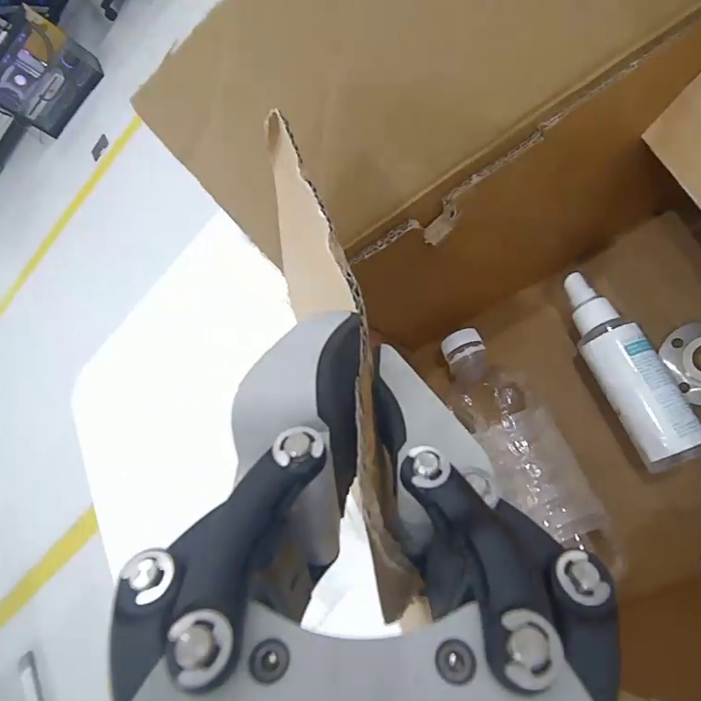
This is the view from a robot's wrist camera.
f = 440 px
- the small white spray bottle seen at (659, 420) range from camera: 242 mm
- the cardboard box seen at (504, 67) range from camera: 190 mm
- real length of the small white spray bottle seen at (659, 420): 132 mm
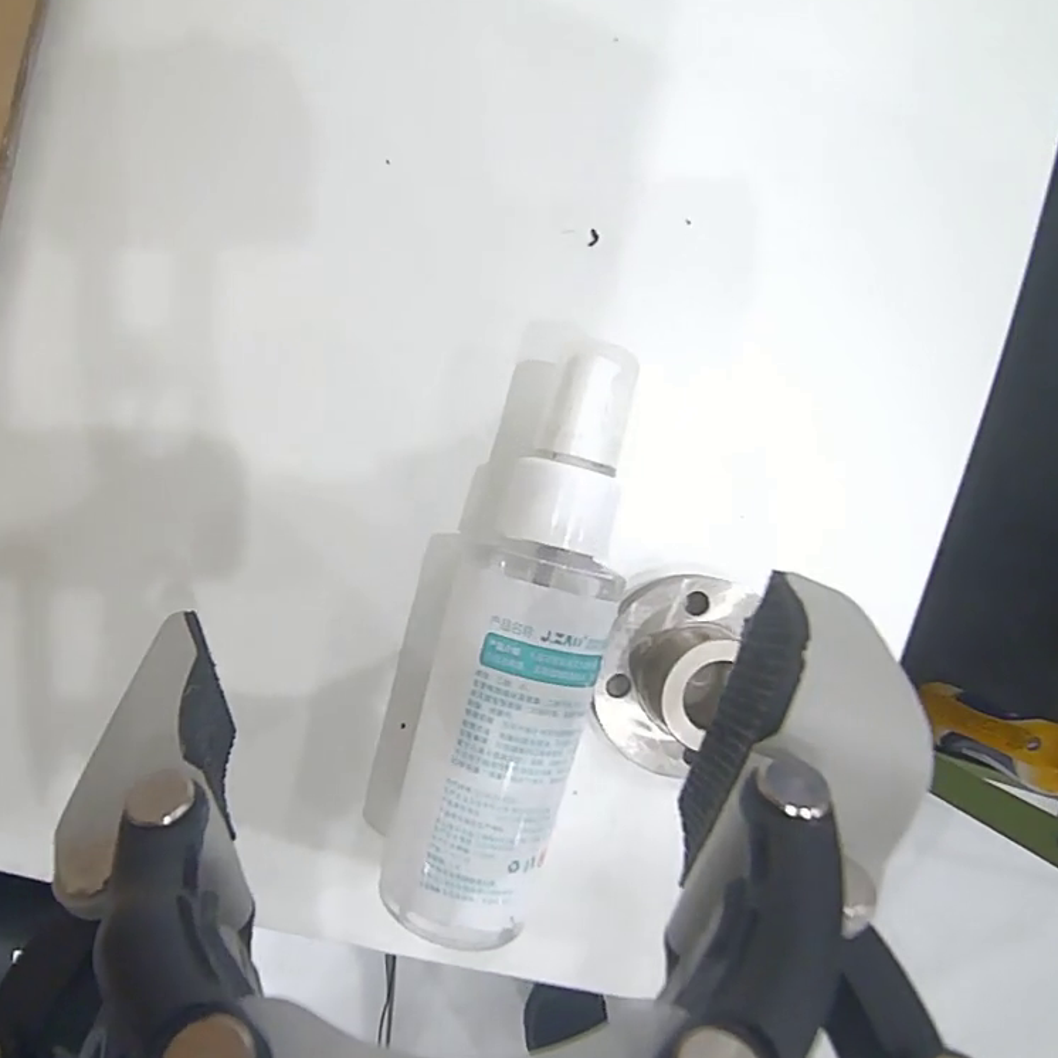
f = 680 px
- the white-capped spray bottle seen at (533, 603) range from camera: 148 mm
- the round metal flange seen at (671, 644) range from camera: 173 mm
- real length of the white-capped spray bottle seen at (533, 603): 145 mm
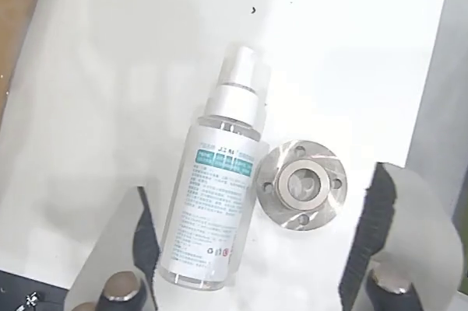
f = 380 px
- the white-capped spray bottle seen at (213, 189) range from camera: 201 mm
- the round metal flange seen at (300, 180) range from camera: 219 mm
